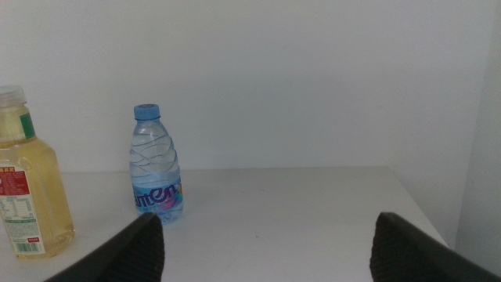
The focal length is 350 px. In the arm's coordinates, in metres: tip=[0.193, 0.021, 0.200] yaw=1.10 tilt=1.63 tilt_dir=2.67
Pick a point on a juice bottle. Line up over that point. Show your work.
Juice bottle: at (27, 188)
Spot straight below the gripper: below the image
Offset right in the image: about -0.254 m
Offset up in the image: about 0.249 m
Image right, in the arm's axes = (cos(yaw), sin(yaw)) = (cos(1.10), sin(1.10)) = (0.454, 0.891)
Image up, in the arm's axes = (-sin(yaw), cos(yaw)) = (-0.891, 0.454)
Move = offset right * image right + offset up * image up = -0.254 * (0.454, 0.891) + 0.249 * (-0.891, 0.454) = (-0.337, -0.113) m
Target = tip + move = (0.193, 0.021) + (-0.337, -0.113) = (-0.144, -0.092) m
Distance to move = sqrt((-0.337)^2 + (-0.113)^2) = 0.355 m
Lined up to begin with (within 0.02 m)? 0.355 >= 0.02, so no
